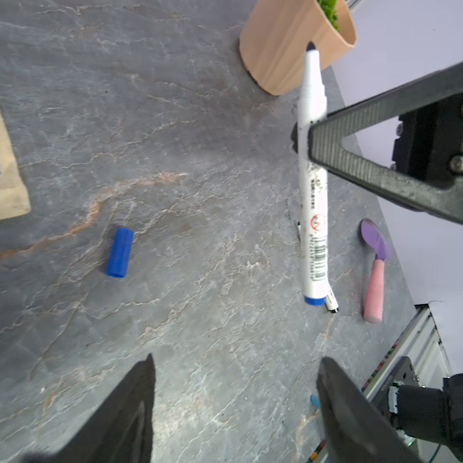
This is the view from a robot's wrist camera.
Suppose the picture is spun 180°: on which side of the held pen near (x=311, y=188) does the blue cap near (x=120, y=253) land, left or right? right
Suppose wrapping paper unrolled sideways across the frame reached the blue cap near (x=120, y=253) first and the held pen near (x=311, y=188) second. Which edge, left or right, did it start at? left
